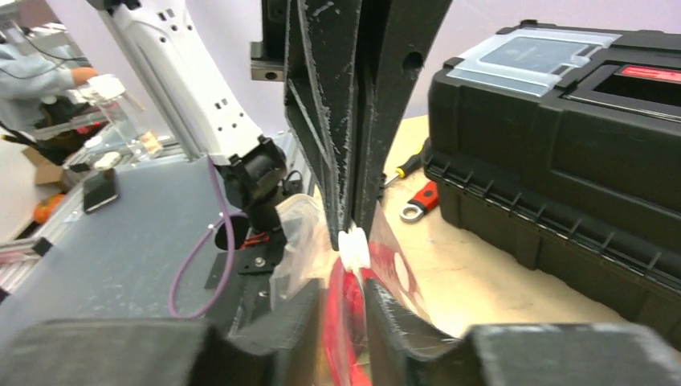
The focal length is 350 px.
Q: How far from the camera would you say pixel (393, 36) is (millimeters)?
A: About 116 millimeters
Q: What's the distance to pixel (462, 167) from the camera position (millimeters)?
A: About 377 millimeters
Q: Estimate the distance between the camera and pixel (622, 319). Report lengths in millimeters.
A: About 334 millimeters
Q: Which has more distance from the camera: pixel (67, 20) or pixel (654, 64)?
A: Pixel (67, 20)
Q: Work out how far pixel (449, 119) is from the camera's viewpoint. Report lengths in millimeters.
A: About 365 millimeters
Q: Say the depth of pixel (161, 190). Report lengths in millimeters.
A: About 726 millimeters
Q: I want to know how far pixel (67, 20) is from pixel (462, 167). Report lengths in millimeters.
A: About 882 millimeters
